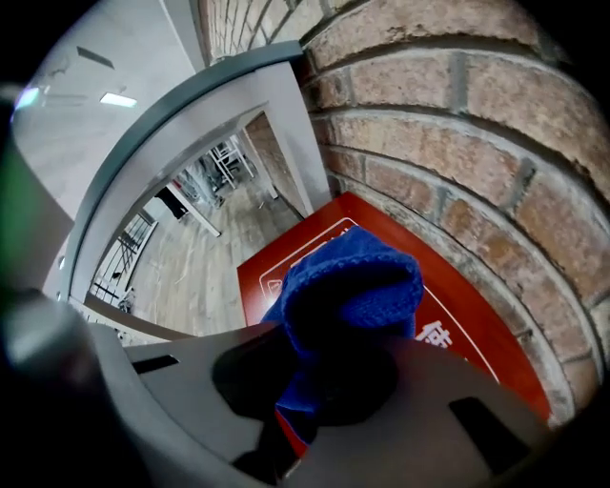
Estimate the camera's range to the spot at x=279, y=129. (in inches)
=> 7.4
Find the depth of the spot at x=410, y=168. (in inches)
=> 5.1
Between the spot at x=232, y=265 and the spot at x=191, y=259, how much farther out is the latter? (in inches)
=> 12.7
